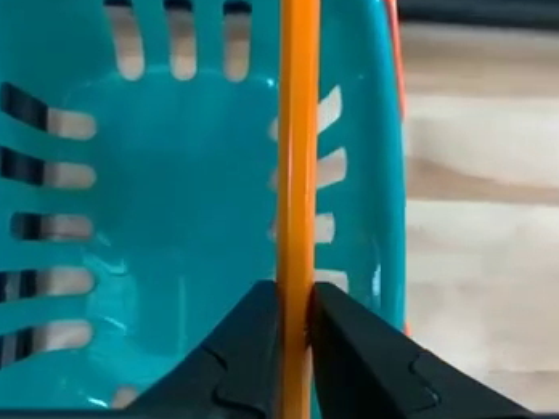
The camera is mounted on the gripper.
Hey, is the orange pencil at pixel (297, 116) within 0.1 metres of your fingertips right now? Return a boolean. true
